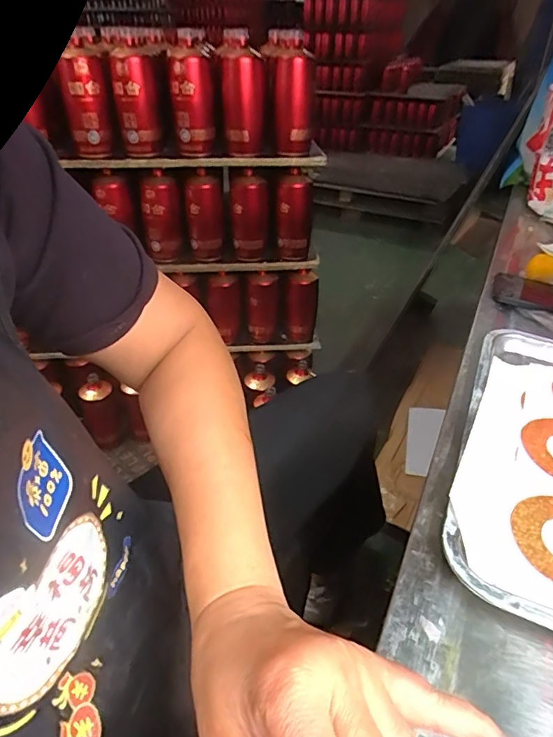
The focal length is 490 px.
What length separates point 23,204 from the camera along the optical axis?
0.768 feet

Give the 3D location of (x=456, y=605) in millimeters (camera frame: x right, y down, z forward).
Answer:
(115, 151, 308)

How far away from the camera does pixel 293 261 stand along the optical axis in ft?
3.691

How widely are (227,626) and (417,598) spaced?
0.462 feet

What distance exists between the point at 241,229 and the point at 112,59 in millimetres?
393

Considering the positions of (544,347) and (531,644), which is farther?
(544,347)

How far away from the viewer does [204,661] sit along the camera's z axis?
0.221 metres

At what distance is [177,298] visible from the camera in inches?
14.70

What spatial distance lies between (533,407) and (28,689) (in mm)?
448

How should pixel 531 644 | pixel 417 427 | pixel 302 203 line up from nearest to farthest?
pixel 531 644 < pixel 302 203 < pixel 417 427

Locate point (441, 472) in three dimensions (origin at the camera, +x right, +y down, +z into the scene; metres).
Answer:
(0.133, 0.084, 0.392)

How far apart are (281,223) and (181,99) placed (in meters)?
0.312

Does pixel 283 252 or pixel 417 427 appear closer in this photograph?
pixel 283 252

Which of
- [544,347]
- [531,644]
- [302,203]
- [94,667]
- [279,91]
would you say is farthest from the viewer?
[302,203]

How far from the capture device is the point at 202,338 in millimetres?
373

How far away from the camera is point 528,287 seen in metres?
0.695

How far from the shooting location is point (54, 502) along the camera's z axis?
21.4 centimetres

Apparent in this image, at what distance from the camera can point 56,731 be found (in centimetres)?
22.7

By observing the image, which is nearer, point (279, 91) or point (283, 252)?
point (279, 91)

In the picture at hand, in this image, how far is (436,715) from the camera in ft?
0.691

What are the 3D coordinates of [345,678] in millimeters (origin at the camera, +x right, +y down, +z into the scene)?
(28, 125, 196)

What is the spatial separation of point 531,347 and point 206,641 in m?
0.467

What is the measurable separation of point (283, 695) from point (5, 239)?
22.7 centimetres
